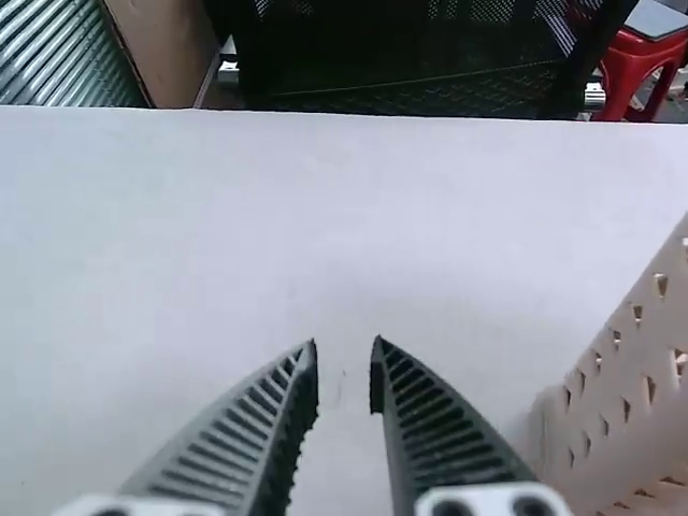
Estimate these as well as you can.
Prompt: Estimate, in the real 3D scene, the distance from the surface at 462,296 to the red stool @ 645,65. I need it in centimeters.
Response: My estimate is 119.1 centimeters.

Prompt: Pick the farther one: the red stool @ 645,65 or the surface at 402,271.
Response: The red stool @ 645,65 is further.

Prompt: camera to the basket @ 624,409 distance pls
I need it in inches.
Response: The camera is 6.3 inches from the basket @ 624,409.

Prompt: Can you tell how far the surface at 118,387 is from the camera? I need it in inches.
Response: Maybe 9.8 inches.

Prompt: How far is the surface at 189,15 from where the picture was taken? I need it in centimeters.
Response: Maybe 118.6 centimeters.

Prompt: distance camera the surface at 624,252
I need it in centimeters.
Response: Close to 30.7 centimeters.

